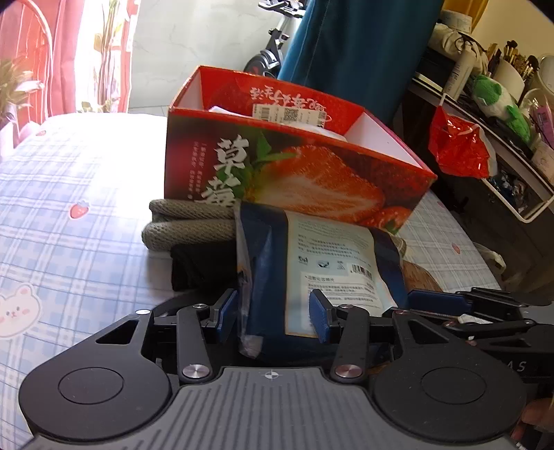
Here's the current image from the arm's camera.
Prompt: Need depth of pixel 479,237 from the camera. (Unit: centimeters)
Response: 62.7

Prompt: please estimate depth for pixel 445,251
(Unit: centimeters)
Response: 40.0

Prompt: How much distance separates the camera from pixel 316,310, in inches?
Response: 4.8

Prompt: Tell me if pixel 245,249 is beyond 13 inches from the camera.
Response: No.

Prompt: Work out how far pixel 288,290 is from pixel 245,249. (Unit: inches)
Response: 1.7

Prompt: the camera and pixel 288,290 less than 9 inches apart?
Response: Yes.

